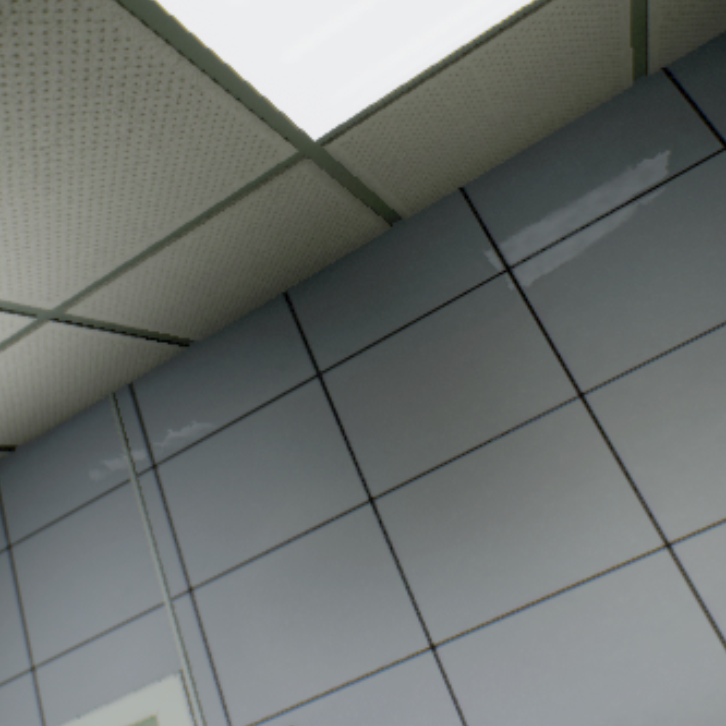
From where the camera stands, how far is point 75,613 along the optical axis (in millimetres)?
3021

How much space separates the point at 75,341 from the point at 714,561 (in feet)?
7.02

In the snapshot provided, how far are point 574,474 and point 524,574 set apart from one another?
354 millimetres

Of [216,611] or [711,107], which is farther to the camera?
[216,611]

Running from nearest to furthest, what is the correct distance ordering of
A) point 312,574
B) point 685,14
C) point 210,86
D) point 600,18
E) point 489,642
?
1. point 210,86
2. point 600,18
3. point 685,14
4. point 489,642
5. point 312,574

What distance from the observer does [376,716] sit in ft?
8.34

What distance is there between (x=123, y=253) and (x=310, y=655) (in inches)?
60.6

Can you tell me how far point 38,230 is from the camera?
1.74m

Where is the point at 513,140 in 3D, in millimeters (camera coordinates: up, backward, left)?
(795, -2386, -534)

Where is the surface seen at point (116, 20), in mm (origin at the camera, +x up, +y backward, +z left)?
(651, -1215, 469)

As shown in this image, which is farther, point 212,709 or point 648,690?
point 212,709

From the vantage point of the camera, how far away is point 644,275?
91.4 inches

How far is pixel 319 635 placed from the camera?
264cm

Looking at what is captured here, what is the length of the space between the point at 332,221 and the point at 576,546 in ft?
4.27

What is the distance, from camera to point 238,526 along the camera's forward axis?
2786 mm

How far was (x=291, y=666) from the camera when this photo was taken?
8.75ft

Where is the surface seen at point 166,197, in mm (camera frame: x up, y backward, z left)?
(459, -1839, 537)

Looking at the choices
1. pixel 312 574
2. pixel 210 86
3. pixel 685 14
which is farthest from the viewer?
pixel 312 574

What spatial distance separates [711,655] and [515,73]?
5.77 feet

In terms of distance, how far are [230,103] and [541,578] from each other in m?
1.74

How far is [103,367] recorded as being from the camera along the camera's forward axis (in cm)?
276

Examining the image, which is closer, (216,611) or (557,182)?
(557,182)

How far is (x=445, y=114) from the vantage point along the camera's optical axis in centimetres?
203
